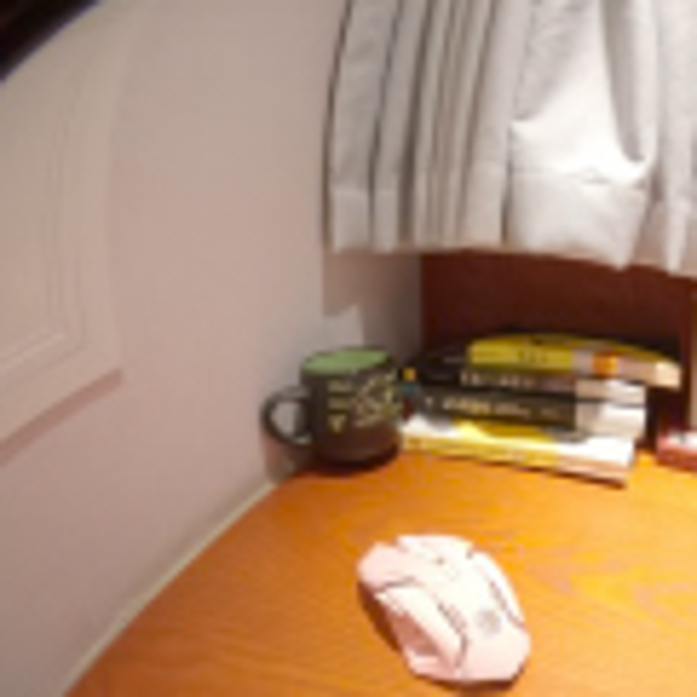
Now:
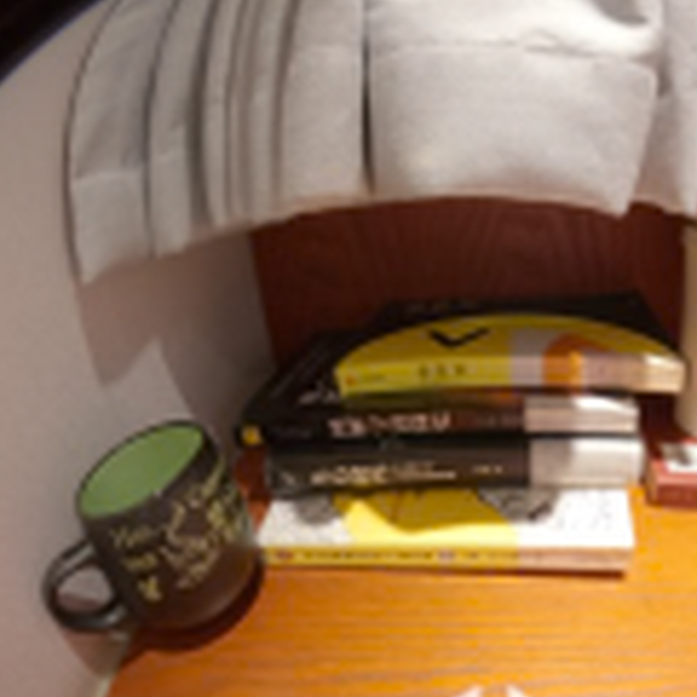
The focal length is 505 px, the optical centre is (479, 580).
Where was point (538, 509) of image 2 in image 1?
[576, 439]
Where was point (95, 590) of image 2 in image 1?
[290, 424]
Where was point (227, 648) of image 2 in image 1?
[367, 480]
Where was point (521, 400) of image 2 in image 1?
[575, 377]
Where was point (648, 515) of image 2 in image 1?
[653, 469]
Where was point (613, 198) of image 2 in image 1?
[616, 261]
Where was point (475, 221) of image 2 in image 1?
[573, 276]
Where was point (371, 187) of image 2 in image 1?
[504, 243]
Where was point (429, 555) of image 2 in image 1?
[504, 453]
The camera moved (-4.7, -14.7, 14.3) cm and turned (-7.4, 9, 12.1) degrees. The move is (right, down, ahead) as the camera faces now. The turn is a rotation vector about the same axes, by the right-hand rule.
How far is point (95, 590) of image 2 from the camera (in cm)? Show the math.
Same point in image 1: (290, 424)
Lens distortion: too large to triangulate
Depth ≈ 22.4 cm
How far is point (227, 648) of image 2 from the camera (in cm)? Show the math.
Same point in image 1: (367, 480)
Lens distortion: too large to triangulate
Depth ≈ 24.9 cm
